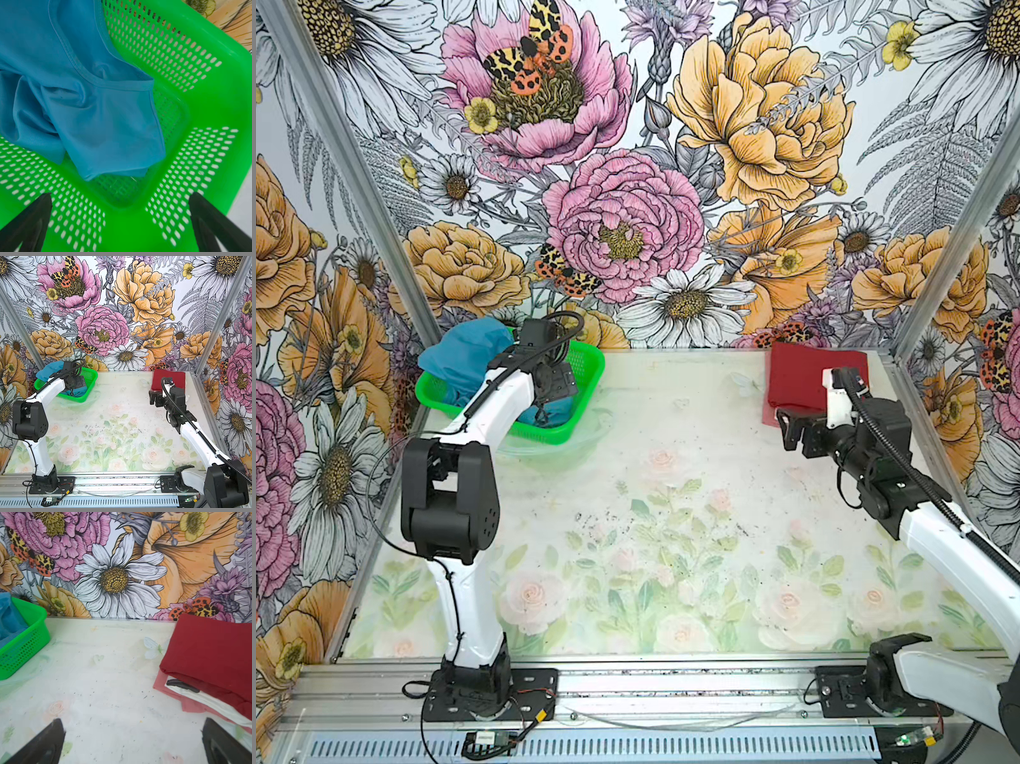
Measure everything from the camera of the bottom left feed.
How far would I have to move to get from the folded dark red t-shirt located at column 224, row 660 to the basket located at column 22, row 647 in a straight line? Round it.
I get 0.54 m.
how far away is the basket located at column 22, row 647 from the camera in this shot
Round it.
Around 0.44 m.
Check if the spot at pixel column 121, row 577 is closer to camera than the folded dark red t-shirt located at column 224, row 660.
No
